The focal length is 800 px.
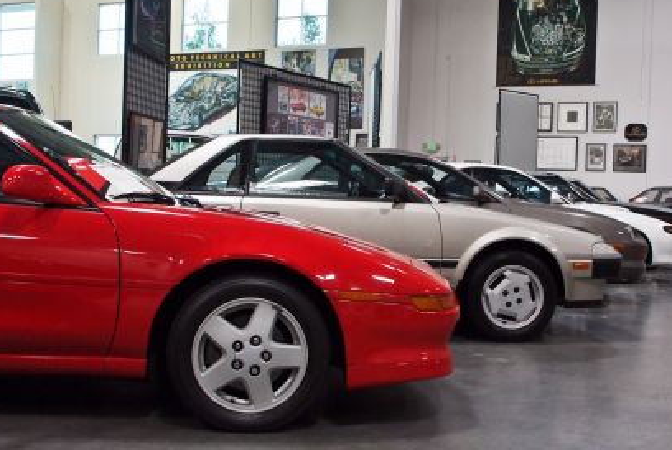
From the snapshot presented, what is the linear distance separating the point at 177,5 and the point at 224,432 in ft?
74.3

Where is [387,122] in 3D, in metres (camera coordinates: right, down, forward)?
(0.62, -1.22, 9.50)

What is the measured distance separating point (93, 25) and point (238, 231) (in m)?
24.0

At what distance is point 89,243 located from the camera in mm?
3142

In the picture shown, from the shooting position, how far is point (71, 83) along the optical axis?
1003 inches

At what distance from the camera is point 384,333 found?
3.25 metres

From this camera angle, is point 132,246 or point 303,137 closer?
point 132,246

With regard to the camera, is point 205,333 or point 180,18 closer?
point 205,333

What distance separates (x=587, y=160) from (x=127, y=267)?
59.4ft

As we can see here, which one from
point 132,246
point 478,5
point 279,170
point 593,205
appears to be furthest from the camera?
point 478,5

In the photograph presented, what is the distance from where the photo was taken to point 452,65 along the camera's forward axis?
21159 millimetres

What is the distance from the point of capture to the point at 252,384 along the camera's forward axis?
3214 mm

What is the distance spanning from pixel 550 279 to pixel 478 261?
1.72 feet

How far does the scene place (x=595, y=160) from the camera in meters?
19.6

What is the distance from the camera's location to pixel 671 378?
14.9 feet

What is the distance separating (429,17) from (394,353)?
19296 mm

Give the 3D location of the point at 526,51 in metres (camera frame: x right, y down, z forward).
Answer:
(4.81, -4.37, 20.01)

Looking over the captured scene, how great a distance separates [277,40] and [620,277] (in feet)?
57.6

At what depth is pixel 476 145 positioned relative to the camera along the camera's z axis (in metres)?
20.9

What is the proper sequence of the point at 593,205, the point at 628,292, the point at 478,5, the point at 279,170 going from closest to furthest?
1. the point at 279,170
2. the point at 628,292
3. the point at 593,205
4. the point at 478,5

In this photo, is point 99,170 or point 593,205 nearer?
point 99,170

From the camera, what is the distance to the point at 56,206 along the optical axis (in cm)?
316

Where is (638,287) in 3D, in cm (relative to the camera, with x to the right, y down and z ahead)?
(342, 71, 896)
